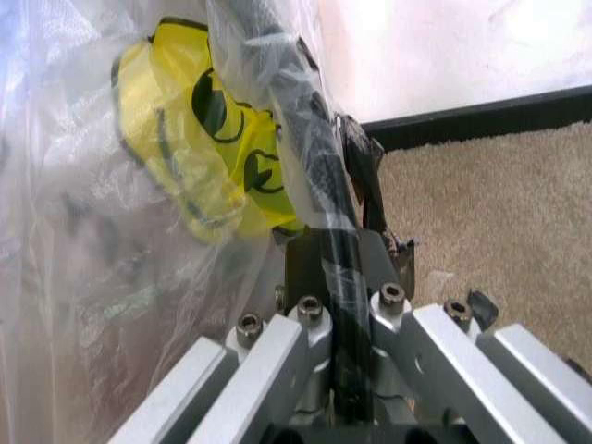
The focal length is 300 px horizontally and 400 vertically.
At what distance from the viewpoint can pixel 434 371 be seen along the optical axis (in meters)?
0.073

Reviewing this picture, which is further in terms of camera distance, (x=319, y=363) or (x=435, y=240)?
(x=435, y=240)

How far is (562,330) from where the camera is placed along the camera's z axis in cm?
34.9

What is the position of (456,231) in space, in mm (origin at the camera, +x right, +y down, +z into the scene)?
(232, 8, 421)

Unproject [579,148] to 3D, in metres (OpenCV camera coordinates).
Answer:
(0.422, -0.084, 0.435)

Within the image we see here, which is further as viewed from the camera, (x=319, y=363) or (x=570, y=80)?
(x=570, y=80)

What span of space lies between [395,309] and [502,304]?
371mm

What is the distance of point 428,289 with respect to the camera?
1.300ft

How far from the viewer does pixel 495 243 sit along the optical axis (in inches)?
15.93

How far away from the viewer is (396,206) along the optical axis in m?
0.452

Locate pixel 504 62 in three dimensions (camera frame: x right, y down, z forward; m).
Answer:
(0.281, -0.161, 0.391)

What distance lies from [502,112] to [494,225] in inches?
5.15

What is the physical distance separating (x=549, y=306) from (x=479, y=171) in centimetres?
16.5

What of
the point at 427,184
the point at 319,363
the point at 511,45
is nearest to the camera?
the point at 319,363

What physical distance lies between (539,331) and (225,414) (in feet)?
1.414

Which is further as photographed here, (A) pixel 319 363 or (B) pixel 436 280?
(B) pixel 436 280

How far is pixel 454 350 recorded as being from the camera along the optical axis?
68mm

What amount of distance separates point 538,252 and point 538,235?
0.76 inches

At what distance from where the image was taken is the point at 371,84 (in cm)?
41.1

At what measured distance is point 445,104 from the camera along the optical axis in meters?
0.434

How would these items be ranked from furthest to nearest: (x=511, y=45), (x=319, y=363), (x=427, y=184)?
1. (x=427, y=184)
2. (x=511, y=45)
3. (x=319, y=363)

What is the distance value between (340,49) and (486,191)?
26.5cm

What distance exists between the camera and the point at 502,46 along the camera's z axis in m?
0.377
